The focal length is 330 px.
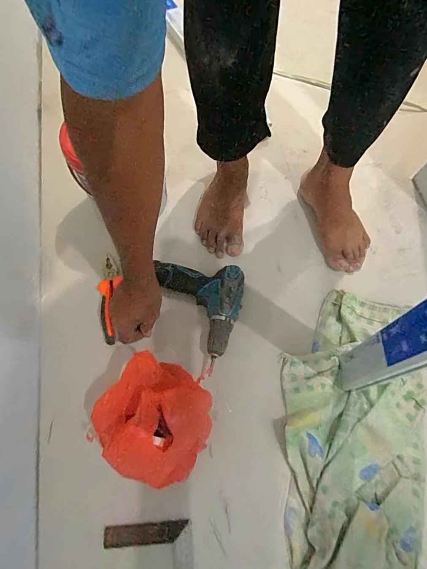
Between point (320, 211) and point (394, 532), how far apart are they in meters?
0.579

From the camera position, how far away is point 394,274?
701mm

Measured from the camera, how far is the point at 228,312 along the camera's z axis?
624 mm

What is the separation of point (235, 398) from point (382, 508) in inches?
10.88

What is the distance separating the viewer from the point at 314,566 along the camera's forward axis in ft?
1.592

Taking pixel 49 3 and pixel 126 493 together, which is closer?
pixel 49 3

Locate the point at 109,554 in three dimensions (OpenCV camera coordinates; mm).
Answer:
(-159, 414, 506)

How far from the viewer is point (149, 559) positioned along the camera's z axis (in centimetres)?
50.4

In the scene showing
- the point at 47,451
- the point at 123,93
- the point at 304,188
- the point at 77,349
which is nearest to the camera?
the point at 123,93

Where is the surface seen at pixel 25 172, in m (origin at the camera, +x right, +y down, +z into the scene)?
(-0.392, -0.234, 0.691)

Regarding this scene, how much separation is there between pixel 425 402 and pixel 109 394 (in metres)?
0.543

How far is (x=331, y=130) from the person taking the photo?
2.159 feet

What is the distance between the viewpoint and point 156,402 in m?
0.481

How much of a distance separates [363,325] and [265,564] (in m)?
0.435

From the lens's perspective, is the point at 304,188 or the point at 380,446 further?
the point at 304,188

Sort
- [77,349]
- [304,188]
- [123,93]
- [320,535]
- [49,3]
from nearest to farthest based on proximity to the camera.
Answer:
[49,3], [123,93], [320,535], [77,349], [304,188]

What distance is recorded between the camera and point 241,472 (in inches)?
21.79

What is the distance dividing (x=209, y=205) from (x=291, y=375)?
1.305ft

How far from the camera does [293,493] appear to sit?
0.533m

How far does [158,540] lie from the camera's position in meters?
0.509

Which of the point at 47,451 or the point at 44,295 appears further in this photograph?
the point at 44,295

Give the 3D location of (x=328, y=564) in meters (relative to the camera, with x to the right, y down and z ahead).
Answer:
(0.167, 0.409, 0.483)
